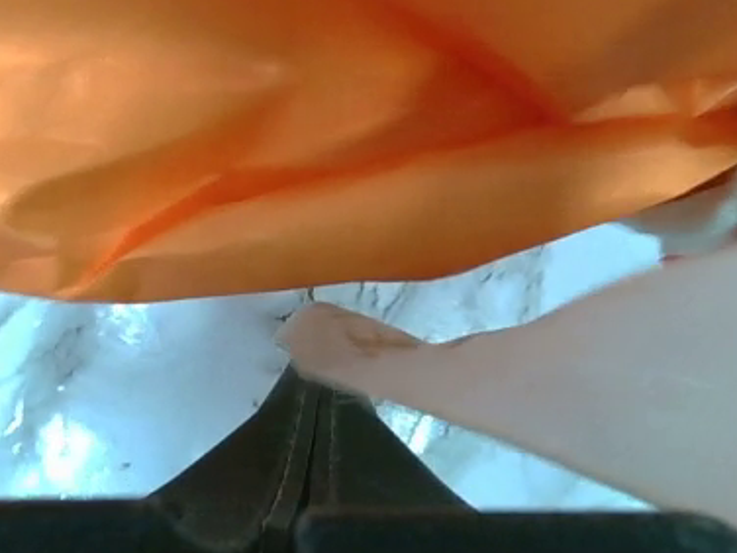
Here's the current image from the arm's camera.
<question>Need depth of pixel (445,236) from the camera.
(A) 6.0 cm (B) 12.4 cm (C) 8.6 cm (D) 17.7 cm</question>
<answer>C</answer>
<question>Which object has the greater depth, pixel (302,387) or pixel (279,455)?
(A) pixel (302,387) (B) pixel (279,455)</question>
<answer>A</answer>
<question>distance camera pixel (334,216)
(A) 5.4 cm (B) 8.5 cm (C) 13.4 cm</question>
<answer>B</answer>
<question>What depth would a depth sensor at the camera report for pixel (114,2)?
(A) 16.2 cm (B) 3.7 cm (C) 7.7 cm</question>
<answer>C</answer>
